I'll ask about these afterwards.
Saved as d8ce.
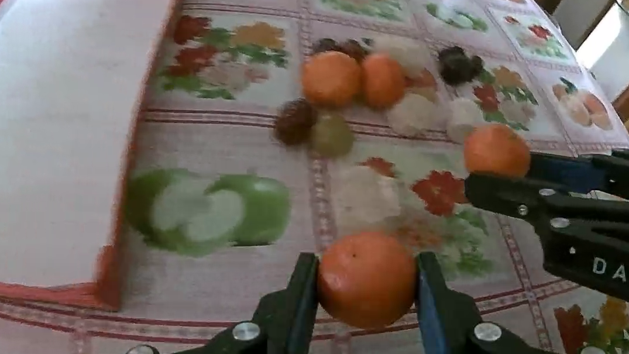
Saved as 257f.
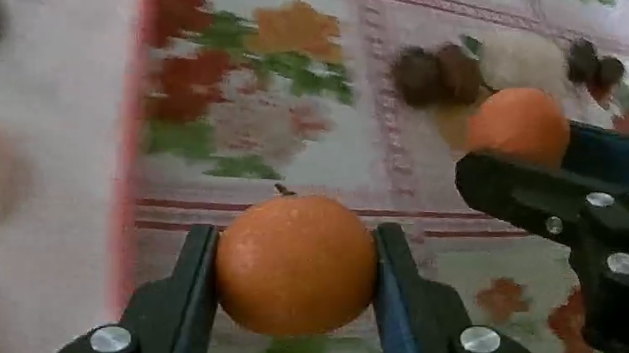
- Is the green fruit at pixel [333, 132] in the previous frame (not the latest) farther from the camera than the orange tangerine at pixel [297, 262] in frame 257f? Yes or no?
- yes
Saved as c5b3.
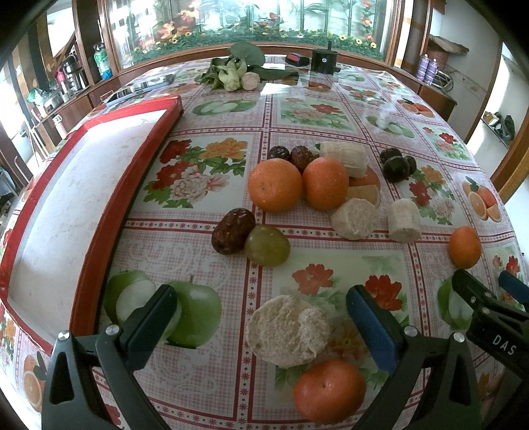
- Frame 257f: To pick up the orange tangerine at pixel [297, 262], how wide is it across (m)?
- ~0.033 m
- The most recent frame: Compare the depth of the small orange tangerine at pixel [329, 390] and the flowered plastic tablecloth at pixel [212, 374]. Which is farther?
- the flowered plastic tablecloth
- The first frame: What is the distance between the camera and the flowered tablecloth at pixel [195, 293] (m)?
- ~0.141 m
